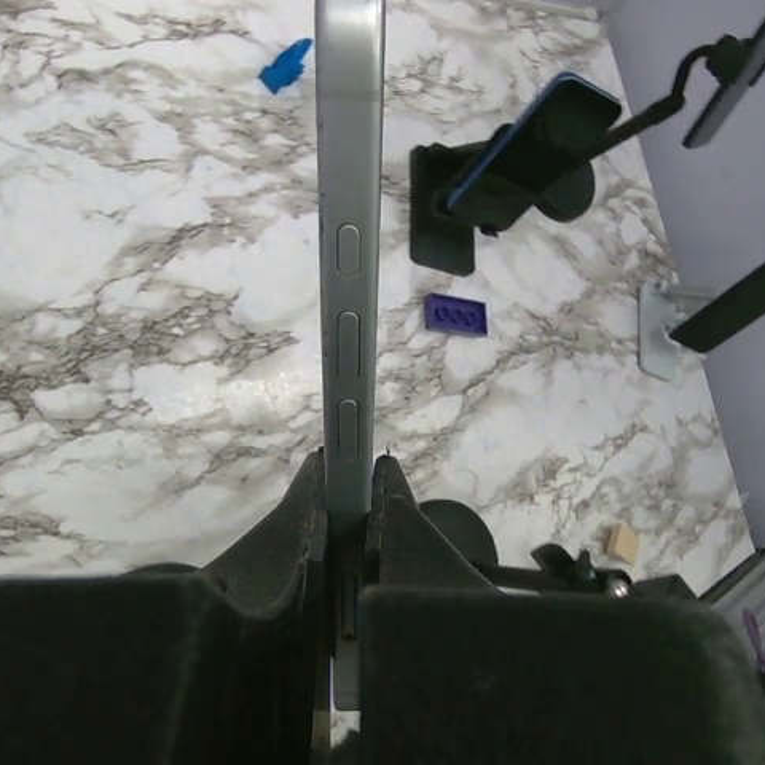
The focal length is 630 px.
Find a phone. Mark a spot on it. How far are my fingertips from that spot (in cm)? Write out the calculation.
Where the fingertips would meet: pixel (356, 469), depth ≈ 14.9 cm
Phone: pixel (572, 112), depth ≈ 45.6 cm
Forward = object depth - fingertip depth = 45.6 - 14.9 = 30.7 cm
Right of the fingertips ≈ 14.6 cm
Down from the fingertips ≈ -22.3 cm
Straight-line distance = sqrt(forward^2 + right^2 + down^2) = sqrt(30.7^2 + 14.6^2 + (-22.3)^2) = 40.7 cm
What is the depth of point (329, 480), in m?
0.106
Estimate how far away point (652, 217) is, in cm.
78.5
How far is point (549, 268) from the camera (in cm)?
65.8
